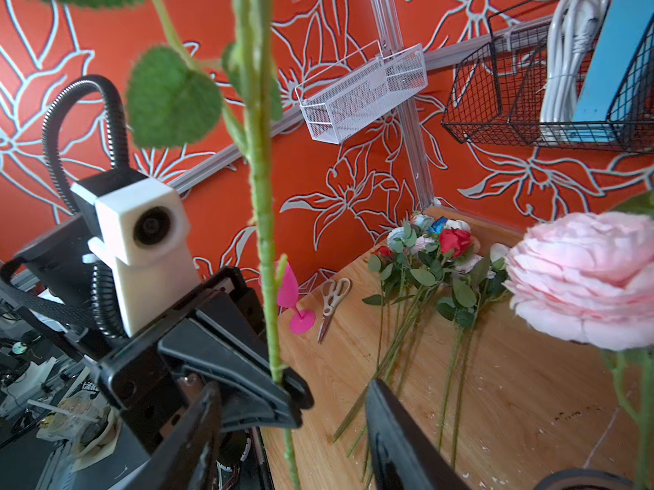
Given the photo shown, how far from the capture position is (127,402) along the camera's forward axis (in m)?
0.133

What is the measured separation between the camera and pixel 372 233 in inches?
35.82

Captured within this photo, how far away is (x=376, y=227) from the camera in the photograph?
35.76 inches

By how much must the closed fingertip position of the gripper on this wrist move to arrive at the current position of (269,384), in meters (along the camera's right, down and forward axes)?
(-0.017, 0.013, 0.033)

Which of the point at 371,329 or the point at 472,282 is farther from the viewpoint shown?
the point at 371,329

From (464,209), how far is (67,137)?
979 millimetres

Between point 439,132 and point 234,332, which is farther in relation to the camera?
point 439,132

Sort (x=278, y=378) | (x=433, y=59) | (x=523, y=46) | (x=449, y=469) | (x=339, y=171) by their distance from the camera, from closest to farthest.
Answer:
(x=449, y=469) → (x=278, y=378) → (x=523, y=46) → (x=433, y=59) → (x=339, y=171)

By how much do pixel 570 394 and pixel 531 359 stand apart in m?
0.058

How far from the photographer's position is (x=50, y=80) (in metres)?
0.429

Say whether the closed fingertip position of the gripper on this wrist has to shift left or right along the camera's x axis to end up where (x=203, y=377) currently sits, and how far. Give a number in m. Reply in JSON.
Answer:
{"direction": "left", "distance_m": 0.060}

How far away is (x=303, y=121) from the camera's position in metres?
0.688

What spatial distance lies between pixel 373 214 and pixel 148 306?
2.569 feet

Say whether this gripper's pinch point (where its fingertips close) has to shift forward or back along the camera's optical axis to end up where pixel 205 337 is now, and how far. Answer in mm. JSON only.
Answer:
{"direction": "forward", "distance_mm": 47}

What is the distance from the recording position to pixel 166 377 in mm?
152

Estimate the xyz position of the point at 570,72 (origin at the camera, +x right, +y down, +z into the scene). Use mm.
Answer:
(338, -225, 422)

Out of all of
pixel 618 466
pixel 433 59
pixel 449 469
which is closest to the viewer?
pixel 449 469

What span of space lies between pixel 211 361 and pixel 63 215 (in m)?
0.615

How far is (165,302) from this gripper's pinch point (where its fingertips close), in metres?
0.116

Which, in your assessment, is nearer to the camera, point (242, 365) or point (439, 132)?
point (242, 365)

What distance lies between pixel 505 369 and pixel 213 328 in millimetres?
509

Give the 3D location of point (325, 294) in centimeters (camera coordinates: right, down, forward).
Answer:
(-0.9, 12.7, 77.3)

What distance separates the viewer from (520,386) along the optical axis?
46.3 centimetres

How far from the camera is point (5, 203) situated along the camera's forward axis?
0.451 m

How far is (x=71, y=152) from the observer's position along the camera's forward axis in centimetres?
47.9

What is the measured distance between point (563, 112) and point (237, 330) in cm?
51.3

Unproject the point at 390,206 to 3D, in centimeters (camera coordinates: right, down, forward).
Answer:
(19.9, -11.5, 90.9)
